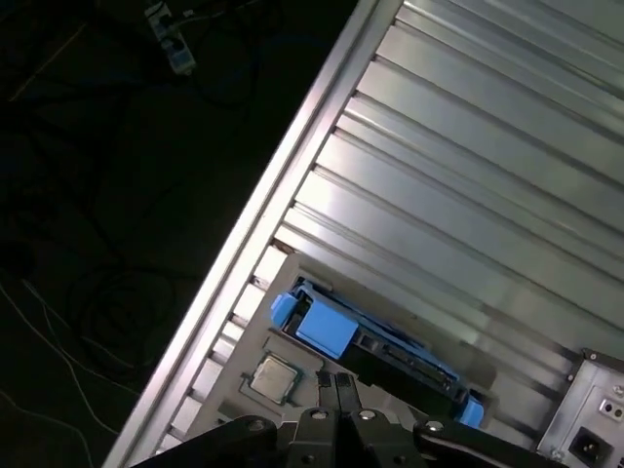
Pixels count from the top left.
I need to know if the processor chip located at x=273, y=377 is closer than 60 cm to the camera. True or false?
True
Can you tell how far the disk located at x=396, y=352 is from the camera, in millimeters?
201
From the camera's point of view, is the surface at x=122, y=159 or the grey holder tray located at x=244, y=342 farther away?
surface at x=122, y=159
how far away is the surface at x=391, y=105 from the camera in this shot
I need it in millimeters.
362
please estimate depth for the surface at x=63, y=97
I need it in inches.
37.5
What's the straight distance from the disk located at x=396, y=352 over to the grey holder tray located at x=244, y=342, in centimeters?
18.4
